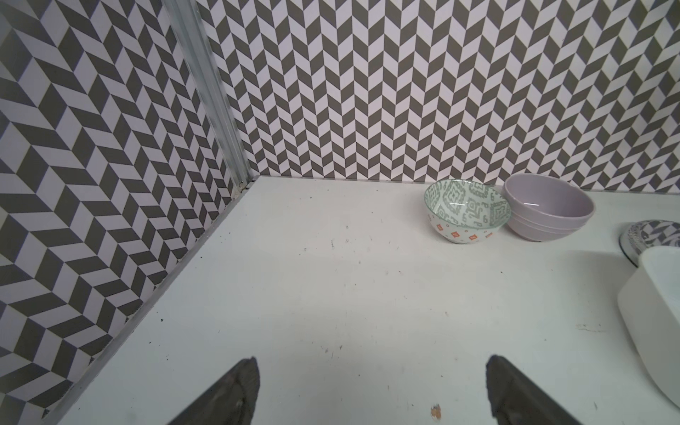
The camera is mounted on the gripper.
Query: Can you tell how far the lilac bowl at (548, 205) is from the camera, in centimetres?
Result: I'd say 39.8 cm.
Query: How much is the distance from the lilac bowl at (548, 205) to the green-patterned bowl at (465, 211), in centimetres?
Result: About 13.9 cm, straight-line.
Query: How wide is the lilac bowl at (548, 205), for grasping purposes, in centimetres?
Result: That'd be about 11.1 cm.
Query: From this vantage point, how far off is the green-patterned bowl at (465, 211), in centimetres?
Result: Its depth is about 39.7 cm.
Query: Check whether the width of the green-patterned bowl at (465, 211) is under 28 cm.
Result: Yes.
